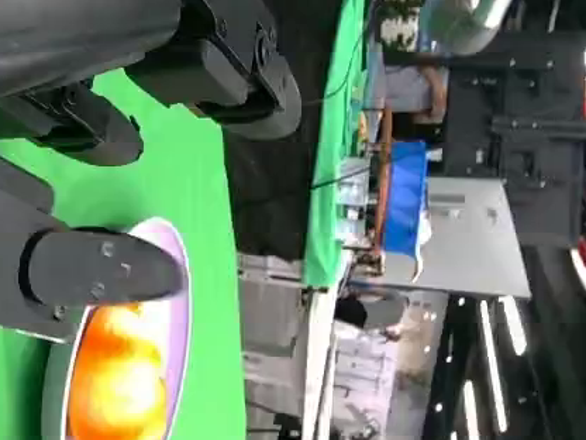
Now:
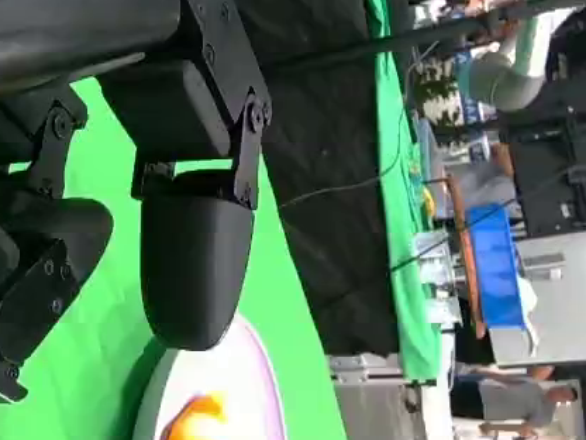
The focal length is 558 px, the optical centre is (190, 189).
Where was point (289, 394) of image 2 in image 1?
[199, 289]
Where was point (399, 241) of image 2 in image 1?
[326, 162]
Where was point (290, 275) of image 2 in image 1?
[221, 183]
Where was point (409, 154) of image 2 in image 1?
[355, 80]
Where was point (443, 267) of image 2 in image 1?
[358, 192]
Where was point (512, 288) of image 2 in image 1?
[412, 221]
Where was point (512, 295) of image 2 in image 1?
[411, 227]
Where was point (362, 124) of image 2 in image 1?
[319, 45]
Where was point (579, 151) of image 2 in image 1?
[508, 104]
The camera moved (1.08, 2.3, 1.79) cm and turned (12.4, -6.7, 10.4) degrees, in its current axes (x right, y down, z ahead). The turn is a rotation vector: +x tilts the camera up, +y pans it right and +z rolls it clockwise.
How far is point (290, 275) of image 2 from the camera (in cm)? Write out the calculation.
Match in image 1: (221, 183)
Lens distortion: small
Corrected for the turn = (221, 183) rotated by (-12.4, 6.7, -10.4) degrees = (298, 294)
Parallax in y = 294 - 275 = 19 px
Pixels from centre = 294 - 189 = 105 px
Depth = (focal length * move down - pixels from centre * move ahead) / parallax = (558 * 2.3 - 105 * 1.79) / 19 = (1283.4 - 187.95) / 19 = 1095.45 / 19 = 57.7 cm
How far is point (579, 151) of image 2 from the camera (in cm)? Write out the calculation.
Match in image 1: (508, 104)
Lens distortion: too large to triangulate
Depth by eye ~ 222.6 cm
